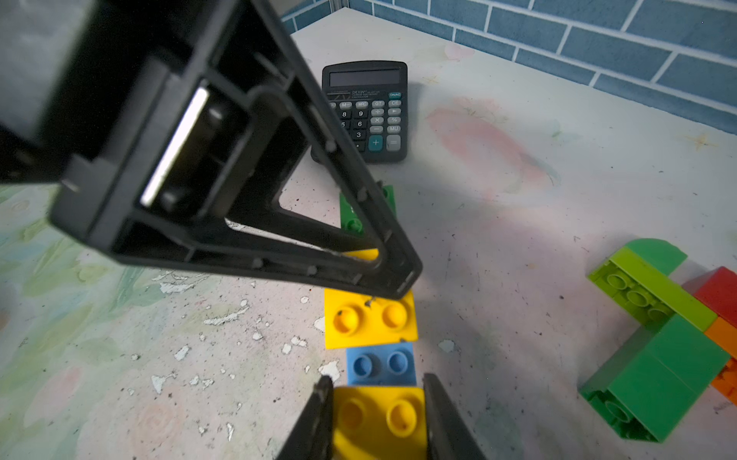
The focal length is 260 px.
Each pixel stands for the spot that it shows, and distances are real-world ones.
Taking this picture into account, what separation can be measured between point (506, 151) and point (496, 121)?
56mm

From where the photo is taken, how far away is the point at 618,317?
8.44 inches

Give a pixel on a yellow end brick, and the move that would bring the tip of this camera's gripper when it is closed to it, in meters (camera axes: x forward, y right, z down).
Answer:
(379, 423), offset (-0.017, 0.001, 0.002)

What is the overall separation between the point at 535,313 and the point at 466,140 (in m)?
0.22

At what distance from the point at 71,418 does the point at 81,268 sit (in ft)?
0.48

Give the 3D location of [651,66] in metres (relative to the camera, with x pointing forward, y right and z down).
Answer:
(0.339, 0.365, -0.211)

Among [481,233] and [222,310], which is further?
[481,233]

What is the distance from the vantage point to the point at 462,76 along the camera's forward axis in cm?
42.1

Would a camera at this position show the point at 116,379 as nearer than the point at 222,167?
No

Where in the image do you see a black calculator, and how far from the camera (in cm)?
(367, 111), 34.4 cm

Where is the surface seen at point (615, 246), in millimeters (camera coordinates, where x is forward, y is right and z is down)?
(249, 233, 7)

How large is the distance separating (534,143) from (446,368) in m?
0.28

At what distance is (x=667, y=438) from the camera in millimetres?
173

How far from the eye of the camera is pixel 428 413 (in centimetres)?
8.2

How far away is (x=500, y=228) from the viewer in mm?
268

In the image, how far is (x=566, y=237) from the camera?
0.26 m

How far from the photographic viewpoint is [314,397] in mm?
82

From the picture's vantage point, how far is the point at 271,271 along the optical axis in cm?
8.2

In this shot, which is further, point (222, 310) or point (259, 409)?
point (222, 310)
